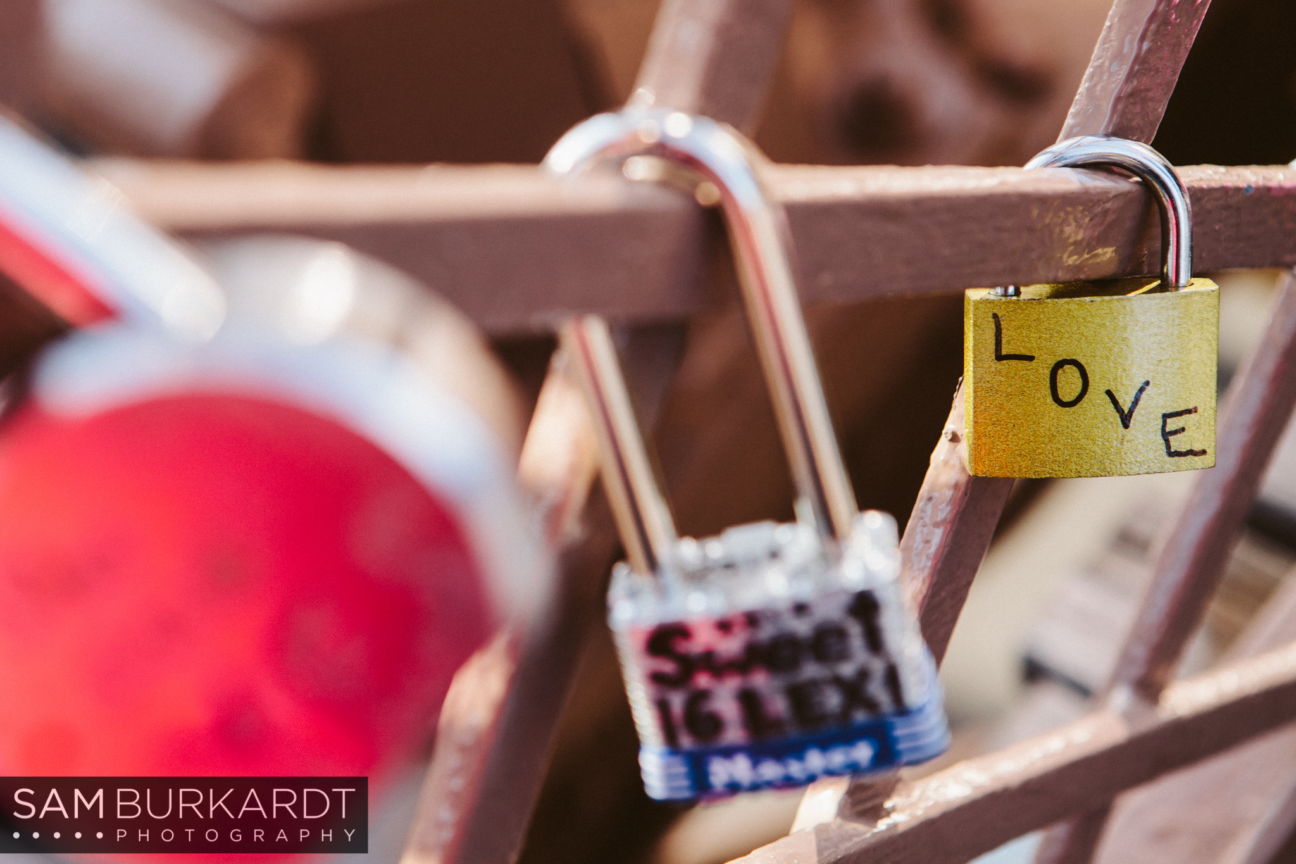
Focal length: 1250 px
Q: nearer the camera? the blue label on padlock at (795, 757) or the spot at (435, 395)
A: spot at (435, 395)
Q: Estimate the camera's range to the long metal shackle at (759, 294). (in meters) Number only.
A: 0.157
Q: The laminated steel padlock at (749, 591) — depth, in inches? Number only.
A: 6.3
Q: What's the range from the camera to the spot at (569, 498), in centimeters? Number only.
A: 20.9
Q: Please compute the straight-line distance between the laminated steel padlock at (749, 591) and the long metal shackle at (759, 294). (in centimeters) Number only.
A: 3.8
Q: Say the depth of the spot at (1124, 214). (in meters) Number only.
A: 0.218
